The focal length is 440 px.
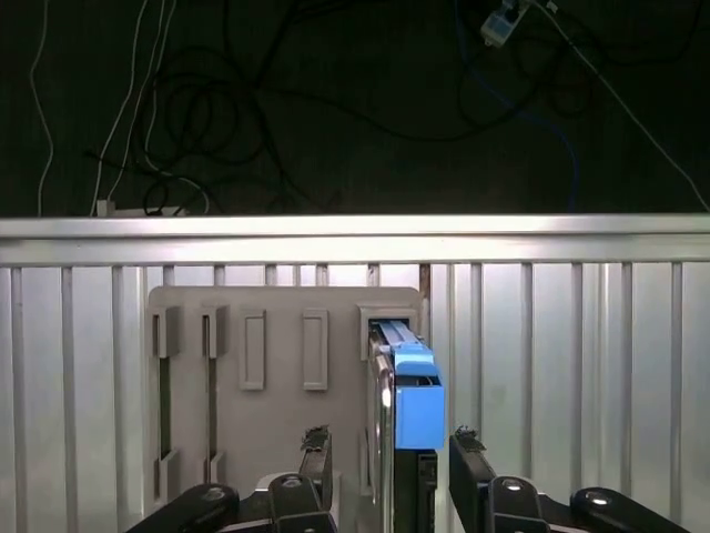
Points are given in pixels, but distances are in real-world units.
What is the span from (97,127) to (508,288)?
1239mm

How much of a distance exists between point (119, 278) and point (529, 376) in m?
0.330

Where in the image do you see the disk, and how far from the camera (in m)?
(413, 388), 0.182 m

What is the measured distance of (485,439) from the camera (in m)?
0.343

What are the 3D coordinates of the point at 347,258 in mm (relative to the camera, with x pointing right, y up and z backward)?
(-6, 11, -340)

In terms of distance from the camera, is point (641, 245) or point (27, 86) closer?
point (641, 245)

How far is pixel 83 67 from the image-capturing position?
3.870 ft

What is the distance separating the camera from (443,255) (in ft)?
1.121

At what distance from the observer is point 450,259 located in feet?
1.121

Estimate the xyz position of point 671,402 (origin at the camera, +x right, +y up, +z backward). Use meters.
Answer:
(0.252, -0.103, -0.345)

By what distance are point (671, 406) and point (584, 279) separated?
12.4 centimetres

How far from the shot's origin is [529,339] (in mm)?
343

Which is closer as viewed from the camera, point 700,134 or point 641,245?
point 641,245

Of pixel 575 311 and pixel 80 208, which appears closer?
pixel 575 311

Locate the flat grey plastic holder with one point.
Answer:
(279, 332)

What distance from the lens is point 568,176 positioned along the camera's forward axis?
118.4 cm

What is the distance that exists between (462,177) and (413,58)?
1.126ft

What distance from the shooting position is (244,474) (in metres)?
0.333

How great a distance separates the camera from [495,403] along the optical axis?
13.51 inches
